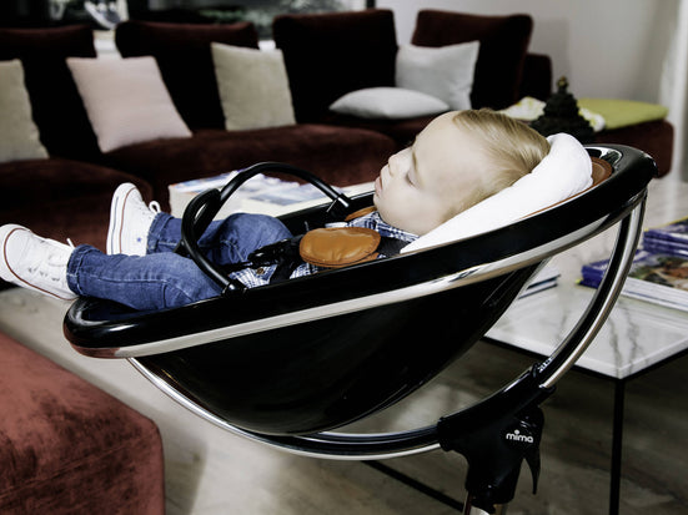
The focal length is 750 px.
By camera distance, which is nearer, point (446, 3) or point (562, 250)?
point (562, 250)

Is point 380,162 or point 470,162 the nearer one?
point 470,162

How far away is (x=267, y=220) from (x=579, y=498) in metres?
0.76

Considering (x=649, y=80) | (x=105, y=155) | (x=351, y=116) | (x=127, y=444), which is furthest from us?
(x=649, y=80)

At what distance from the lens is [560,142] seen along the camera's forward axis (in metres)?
0.90

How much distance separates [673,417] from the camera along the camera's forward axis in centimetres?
164

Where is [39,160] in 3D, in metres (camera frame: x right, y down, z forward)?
(-1.12, -0.36, 2.75)

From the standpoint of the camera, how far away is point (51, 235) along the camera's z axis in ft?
7.74

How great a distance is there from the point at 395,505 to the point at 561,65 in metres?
4.09

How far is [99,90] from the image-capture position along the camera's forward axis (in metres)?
2.91

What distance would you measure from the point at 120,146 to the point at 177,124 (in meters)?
0.29

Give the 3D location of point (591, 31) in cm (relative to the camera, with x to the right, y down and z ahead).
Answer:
(153, -140, 467)

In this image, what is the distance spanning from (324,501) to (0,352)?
629 mm

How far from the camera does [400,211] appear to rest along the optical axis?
3.34 feet

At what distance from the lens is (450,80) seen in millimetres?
3769

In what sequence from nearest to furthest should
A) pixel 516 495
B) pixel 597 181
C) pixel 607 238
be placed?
pixel 597 181
pixel 516 495
pixel 607 238

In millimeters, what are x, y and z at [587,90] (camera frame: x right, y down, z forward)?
(1543, -1061, 4780)

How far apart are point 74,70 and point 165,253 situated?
7.28 ft

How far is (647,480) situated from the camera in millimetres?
1407

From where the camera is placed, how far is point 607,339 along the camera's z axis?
1227mm

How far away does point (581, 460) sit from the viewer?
4.86ft

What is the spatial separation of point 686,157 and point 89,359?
3.68 m

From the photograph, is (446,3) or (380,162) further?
(446,3)
